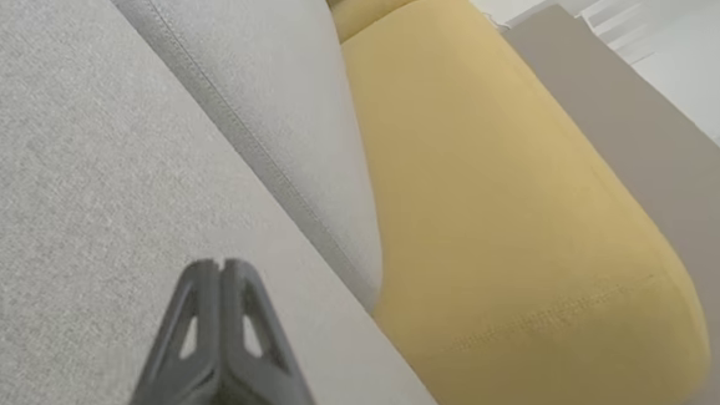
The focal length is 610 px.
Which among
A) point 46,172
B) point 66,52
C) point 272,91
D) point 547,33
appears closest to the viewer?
point 46,172

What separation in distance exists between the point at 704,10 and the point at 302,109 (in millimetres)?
1741

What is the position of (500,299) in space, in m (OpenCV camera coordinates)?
(0.172, 0.124, 0.826)

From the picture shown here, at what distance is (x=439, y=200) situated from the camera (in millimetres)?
1020

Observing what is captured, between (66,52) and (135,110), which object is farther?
(135,110)

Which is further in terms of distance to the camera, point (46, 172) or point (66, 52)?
point (66, 52)

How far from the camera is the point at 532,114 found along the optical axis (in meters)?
1.109

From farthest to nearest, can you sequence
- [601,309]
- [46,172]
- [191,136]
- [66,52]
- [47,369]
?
[601,309]
[191,136]
[66,52]
[46,172]
[47,369]

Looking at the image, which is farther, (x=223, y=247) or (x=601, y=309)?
(x=601, y=309)

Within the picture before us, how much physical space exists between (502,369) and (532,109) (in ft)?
1.604

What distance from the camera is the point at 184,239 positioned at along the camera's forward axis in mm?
305

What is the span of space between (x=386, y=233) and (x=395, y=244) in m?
0.039

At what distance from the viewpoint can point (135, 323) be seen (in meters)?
0.239

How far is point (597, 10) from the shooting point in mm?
1972

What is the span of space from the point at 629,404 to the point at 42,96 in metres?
0.855

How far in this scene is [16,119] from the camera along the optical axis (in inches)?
9.01

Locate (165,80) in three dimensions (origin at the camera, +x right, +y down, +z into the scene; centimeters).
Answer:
(-13.4, -8.6, 41.0)

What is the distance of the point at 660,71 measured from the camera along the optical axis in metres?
1.965

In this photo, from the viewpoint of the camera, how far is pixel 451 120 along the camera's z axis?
3.858 ft

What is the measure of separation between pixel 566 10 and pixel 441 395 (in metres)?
1.416

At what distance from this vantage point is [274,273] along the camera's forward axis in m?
0.395

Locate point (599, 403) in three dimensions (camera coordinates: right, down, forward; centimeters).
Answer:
(30.8, 26.5, 87.3)

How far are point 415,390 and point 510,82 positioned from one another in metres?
0.777
